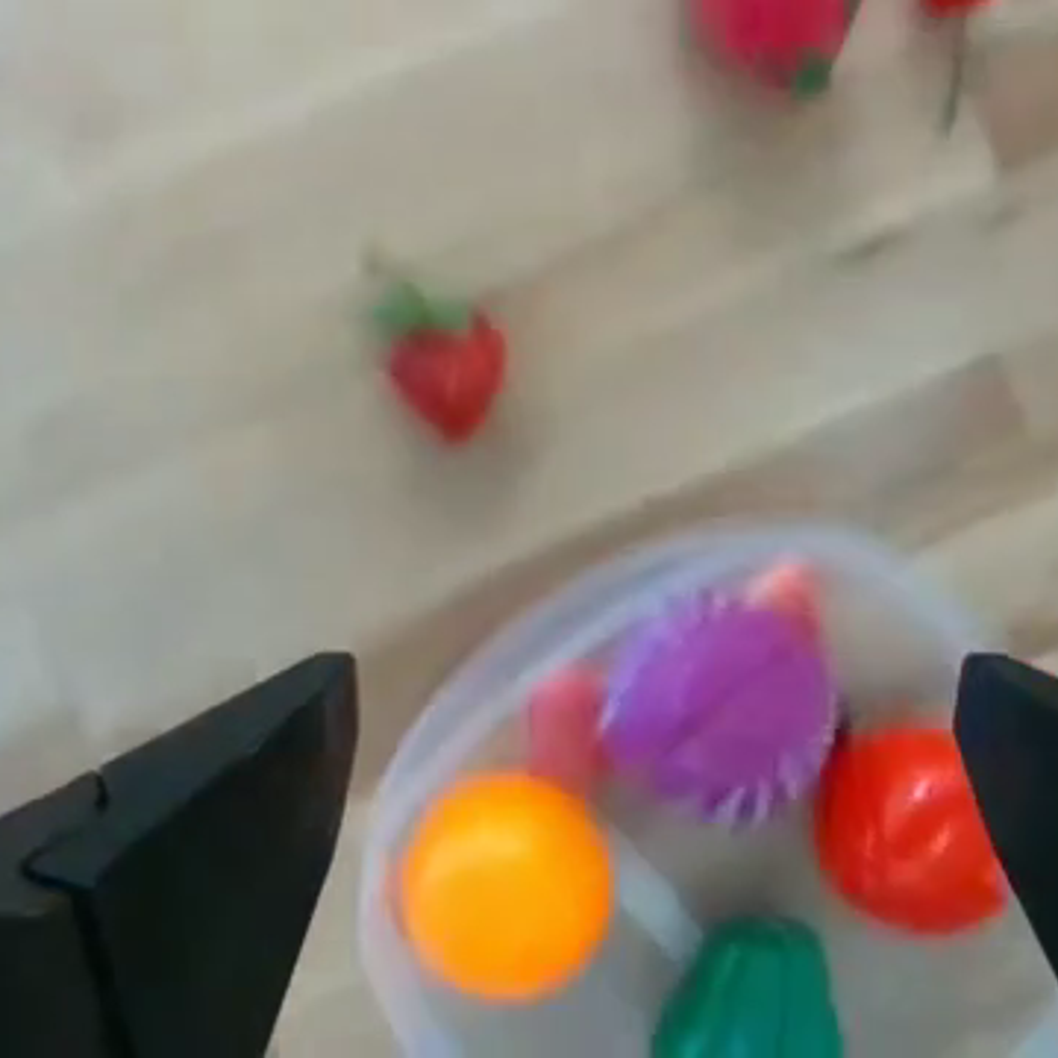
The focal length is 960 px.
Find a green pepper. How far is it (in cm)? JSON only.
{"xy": [756, 988], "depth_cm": 25.4}
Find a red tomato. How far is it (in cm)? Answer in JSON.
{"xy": [909, 830], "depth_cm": 22.2}
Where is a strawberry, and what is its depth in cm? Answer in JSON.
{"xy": [445, 365], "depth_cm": 24.2}
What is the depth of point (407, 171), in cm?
25.7
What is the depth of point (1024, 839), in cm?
9.4
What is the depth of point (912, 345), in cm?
26.7
